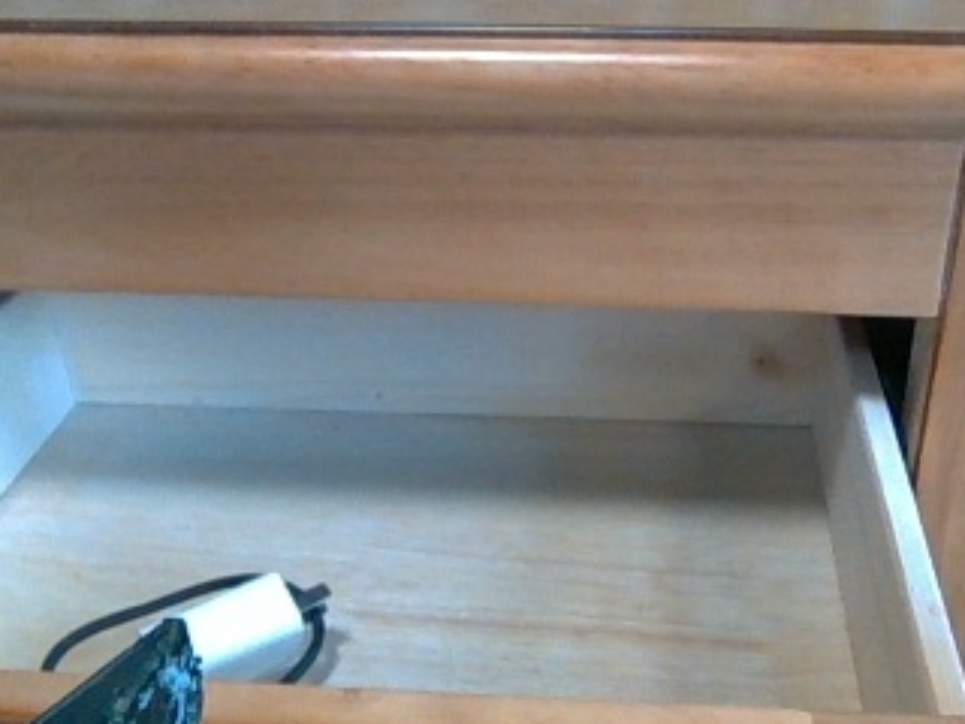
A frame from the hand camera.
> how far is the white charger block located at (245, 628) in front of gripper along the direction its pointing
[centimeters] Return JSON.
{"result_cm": 21.0}
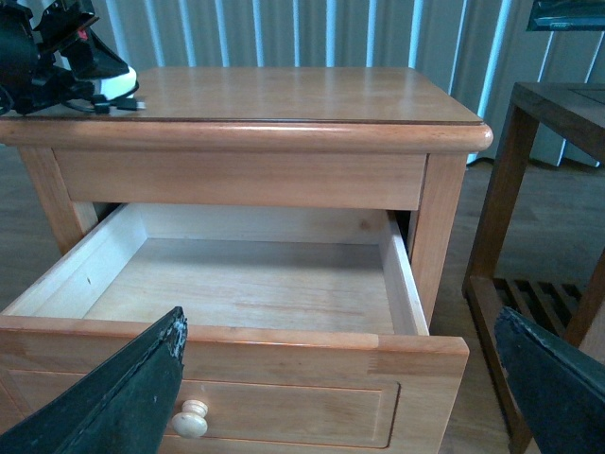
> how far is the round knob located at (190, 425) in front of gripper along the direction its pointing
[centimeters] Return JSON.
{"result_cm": 8.2}
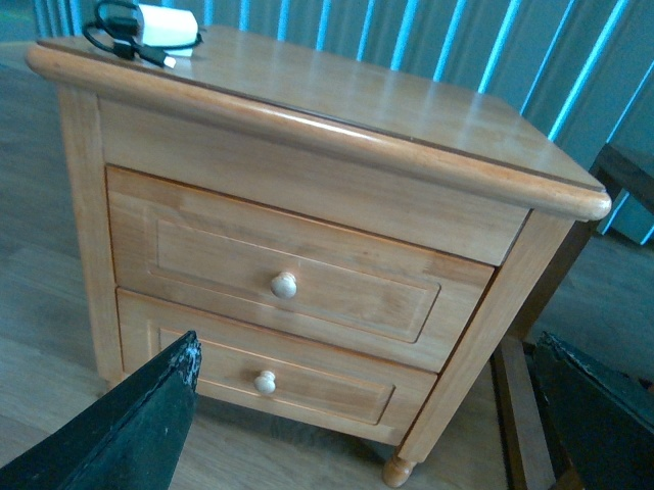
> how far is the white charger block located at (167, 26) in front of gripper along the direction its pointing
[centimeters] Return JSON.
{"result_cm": 31.2}
